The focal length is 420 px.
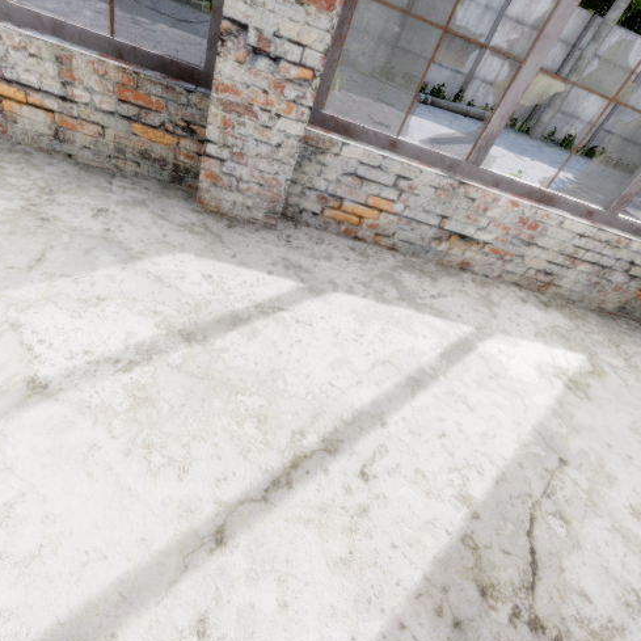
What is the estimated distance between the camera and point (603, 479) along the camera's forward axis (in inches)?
95.2

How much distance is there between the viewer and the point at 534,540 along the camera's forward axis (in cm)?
195

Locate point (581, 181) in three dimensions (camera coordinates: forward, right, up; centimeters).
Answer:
(1381, 818, 432)

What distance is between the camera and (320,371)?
2.29 meters

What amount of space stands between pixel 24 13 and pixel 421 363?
10.5 ft

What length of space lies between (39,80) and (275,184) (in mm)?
1593

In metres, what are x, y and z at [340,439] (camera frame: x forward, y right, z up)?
(2.00, 0.09, -0.58)

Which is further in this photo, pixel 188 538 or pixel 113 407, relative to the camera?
pixel 113 407

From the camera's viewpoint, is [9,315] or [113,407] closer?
[113,407]

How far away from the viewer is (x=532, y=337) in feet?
10.9

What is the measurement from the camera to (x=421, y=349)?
2739 millimetres

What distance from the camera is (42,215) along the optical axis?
246 centimetres

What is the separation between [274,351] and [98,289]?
3.23 feet

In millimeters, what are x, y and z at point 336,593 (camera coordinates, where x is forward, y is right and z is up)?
(1495, 56, -1008)

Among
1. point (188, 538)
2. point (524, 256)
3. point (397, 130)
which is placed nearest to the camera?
point (188, 538)

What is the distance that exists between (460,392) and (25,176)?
3.06 metres

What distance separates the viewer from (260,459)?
1784 mm

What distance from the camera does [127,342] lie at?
200cm

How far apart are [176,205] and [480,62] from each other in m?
16.7

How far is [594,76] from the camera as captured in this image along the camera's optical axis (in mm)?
16251

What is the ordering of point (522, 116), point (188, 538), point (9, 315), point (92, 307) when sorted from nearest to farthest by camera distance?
point (188, 538) < point (9, 315) < point (92, 307) < point (522, 116)

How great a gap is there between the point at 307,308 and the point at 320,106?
1.41 metres

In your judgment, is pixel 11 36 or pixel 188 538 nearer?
pixel 188 538
